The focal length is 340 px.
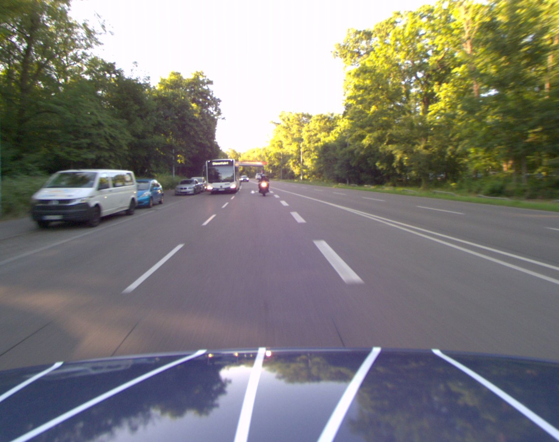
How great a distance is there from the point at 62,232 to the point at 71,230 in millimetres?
389

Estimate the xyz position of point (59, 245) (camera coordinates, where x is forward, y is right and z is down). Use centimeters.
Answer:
(881, -583, 62)

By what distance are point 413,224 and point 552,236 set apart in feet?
10.4

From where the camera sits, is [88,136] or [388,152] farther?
[388,152]

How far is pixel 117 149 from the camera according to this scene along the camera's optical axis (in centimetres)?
2181

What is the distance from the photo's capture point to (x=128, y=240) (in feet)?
30.3

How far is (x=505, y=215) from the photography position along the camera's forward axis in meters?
12.2

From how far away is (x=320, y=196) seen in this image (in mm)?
22578

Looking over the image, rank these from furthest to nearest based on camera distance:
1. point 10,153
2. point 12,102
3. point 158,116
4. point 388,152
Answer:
point 388,152 → point 158,116 → point 12,102 → point 10,153

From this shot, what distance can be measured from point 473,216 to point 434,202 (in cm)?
583

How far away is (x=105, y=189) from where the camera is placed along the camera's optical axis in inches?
439

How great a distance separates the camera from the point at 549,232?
8980mm

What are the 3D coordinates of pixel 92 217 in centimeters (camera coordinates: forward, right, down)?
(1080, -614, -14)

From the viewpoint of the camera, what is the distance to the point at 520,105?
18.1m

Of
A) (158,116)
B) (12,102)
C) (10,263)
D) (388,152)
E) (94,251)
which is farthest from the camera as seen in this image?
(388,152)

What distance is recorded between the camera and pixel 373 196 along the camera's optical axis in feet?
72.6

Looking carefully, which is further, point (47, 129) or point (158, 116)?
point (158, 116)

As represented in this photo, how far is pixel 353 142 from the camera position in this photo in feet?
126

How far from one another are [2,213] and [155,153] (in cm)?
1904

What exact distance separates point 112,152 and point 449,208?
20.1 meters

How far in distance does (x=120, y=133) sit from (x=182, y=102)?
34.7 feet

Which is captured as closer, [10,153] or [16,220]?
[16,220]

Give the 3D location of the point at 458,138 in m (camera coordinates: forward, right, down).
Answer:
(28.31, 14.78, -6.95)
